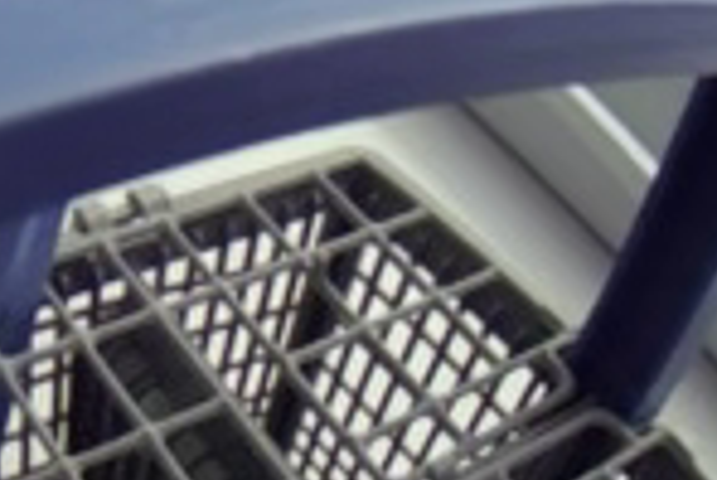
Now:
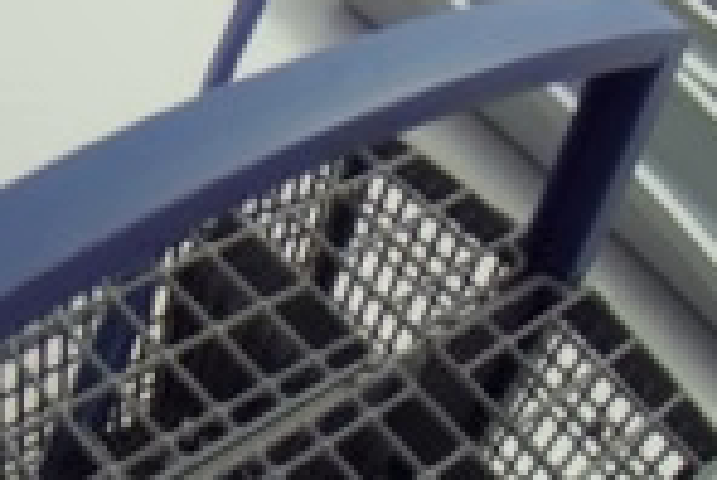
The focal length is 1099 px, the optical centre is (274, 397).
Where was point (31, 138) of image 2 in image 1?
out of view
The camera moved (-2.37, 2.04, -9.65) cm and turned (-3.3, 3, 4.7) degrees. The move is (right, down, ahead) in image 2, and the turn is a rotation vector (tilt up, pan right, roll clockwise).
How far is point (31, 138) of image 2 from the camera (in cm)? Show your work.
Same point in image 1: out of view, so can't triangulate
Estimated depth ≈ 45.8 cm
